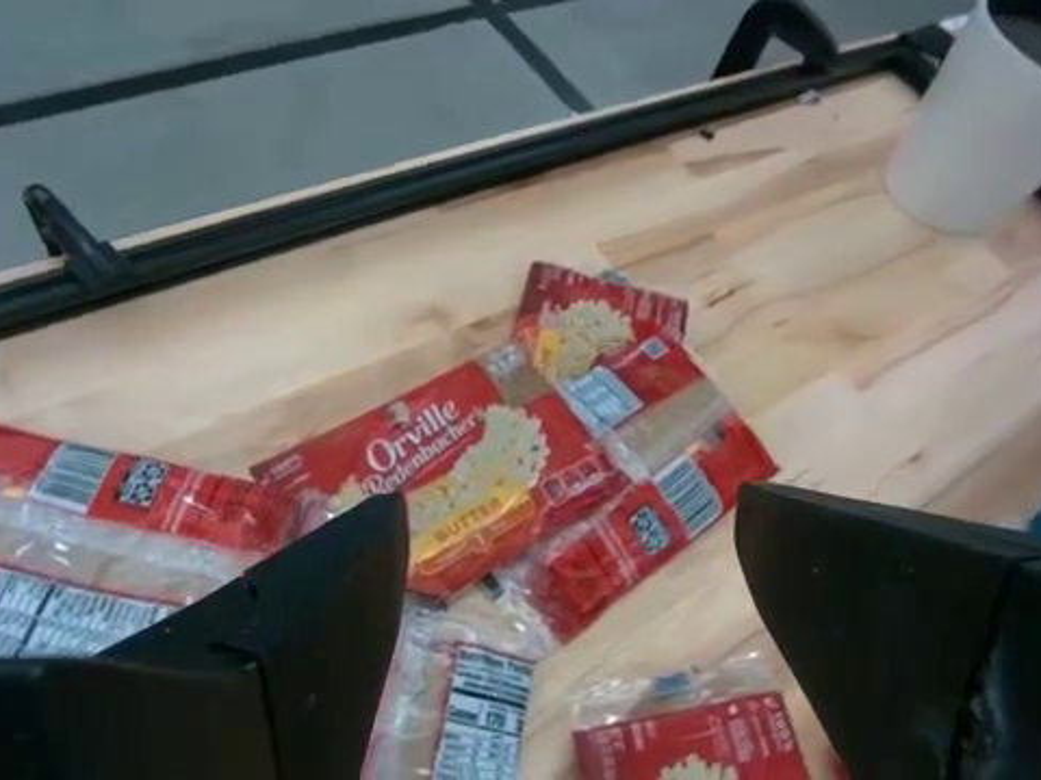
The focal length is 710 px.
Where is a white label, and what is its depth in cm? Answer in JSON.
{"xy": [491, 679], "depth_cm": 30.7}
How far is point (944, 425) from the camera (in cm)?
45.2
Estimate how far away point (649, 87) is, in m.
1.919
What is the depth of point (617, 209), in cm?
49.9
